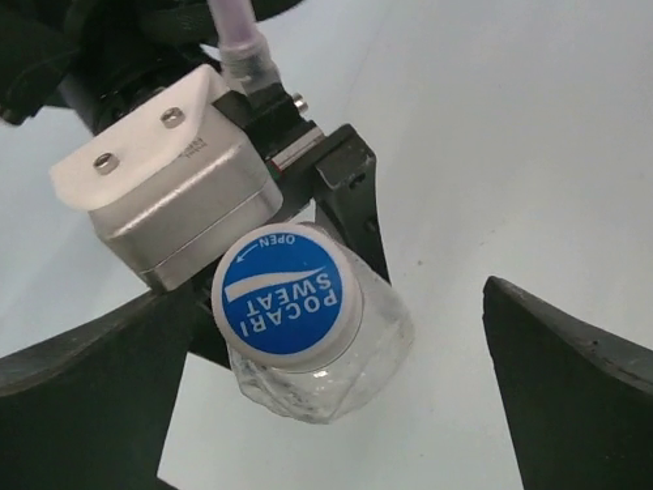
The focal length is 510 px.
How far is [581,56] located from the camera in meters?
0.516

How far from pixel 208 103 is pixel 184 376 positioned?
0.373 metres

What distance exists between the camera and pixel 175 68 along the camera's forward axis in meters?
0.212

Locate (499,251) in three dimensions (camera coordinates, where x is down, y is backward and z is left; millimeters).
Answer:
(5, -438, -150)

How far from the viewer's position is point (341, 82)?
571 mm

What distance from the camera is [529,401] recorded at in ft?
0.369

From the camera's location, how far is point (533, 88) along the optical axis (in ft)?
1.677

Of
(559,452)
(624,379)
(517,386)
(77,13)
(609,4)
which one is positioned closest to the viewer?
(624,379)

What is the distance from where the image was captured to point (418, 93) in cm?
54.0

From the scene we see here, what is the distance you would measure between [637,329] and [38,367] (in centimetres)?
42.0

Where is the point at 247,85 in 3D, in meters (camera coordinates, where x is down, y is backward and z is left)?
(-0.041, -0.130, 0.021)

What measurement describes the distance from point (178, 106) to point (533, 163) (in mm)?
420

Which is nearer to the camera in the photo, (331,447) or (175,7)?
(175,7)

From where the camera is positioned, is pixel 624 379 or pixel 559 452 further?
pixel 559 452

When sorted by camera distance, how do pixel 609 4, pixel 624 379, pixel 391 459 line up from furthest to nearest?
pixel 609 4
pixel 391 459
pixel 624 379

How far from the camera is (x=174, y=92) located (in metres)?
0.127

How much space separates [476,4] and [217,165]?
57.7 centimetres

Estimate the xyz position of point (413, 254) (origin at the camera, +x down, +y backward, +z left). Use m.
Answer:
(0.007, -0.454, -0.077)

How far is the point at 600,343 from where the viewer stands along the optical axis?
92mm

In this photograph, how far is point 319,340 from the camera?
104 mm

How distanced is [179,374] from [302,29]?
579mm

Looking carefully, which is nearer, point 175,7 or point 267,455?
point 175,7

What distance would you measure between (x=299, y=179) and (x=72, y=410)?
11.5 cm
